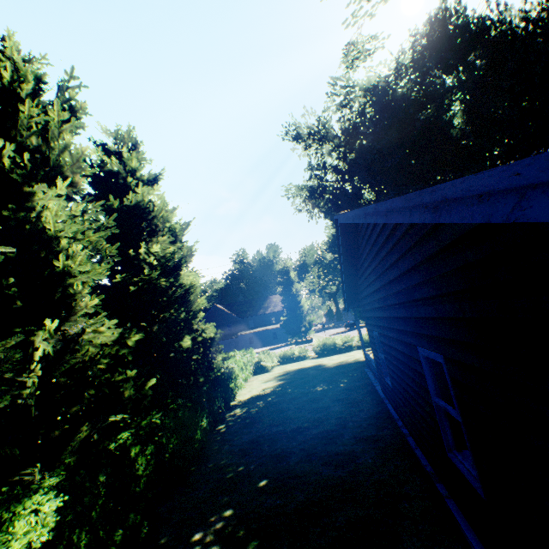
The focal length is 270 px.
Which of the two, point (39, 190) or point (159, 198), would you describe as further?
point (159, 198)

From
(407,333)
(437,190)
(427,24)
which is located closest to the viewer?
(437,190)

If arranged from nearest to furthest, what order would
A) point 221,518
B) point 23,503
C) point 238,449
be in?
1. point 23,503
2. point 221,518
3. point 238,449

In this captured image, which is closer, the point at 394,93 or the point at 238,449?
the point at 238,449

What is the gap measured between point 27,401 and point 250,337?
54.1 meters

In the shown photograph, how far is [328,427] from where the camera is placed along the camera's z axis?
345 inches

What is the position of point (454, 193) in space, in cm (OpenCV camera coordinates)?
(74, -33, 113)

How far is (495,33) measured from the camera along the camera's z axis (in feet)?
50.0

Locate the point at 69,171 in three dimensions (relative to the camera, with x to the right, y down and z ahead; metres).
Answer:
(-5.37, -2.69, 7.20)

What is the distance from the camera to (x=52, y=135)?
260 inches

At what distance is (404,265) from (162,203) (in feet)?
34.2

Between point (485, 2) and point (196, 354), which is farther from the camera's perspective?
point (485, 2)

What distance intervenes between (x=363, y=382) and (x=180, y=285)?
393 inches

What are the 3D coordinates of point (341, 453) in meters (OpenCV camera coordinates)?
(1.71, 4.55, 6.98)

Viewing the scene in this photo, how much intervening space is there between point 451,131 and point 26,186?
21643mm

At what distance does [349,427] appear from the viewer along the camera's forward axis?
27.7 ft

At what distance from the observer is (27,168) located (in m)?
6.12

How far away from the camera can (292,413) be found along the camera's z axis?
10914 millimetres

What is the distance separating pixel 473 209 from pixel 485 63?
78.6 ft

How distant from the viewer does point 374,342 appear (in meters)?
9.55

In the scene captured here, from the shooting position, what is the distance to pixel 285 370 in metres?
21.8

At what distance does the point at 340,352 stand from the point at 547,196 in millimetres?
26187

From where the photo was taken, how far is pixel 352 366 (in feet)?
58.5
